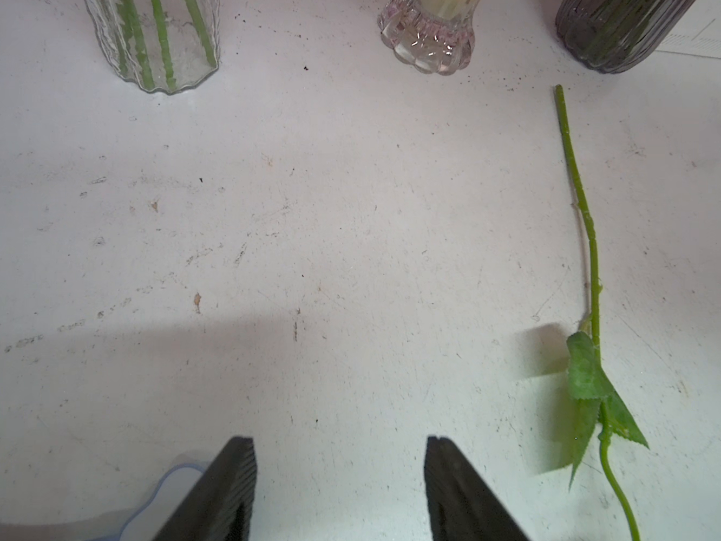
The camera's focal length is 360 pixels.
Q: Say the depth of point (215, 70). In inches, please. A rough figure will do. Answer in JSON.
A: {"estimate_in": 10}
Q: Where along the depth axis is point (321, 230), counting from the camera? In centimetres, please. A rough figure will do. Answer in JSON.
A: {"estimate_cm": 23}
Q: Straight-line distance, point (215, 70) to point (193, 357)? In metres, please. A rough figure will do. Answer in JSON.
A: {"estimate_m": 0.19}
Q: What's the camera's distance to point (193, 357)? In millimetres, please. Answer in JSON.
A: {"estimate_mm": 185}
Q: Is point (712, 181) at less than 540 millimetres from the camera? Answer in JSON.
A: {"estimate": true}
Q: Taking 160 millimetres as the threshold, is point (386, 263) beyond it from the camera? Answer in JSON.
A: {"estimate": true}
